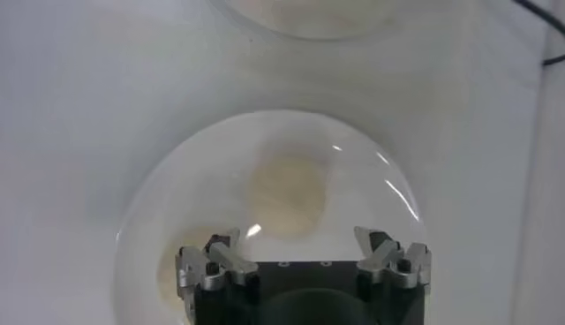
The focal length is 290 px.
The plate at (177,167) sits 275 mm from the camera.
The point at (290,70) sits 306 mm from the camera.
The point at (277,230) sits 305 mm from the camera.
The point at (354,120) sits 322 mm from the camera.
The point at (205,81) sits 290 mm from the camera.
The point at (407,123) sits 335 mm from the camera.
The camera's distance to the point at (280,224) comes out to 305 mm.
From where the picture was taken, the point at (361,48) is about 321 mm away.
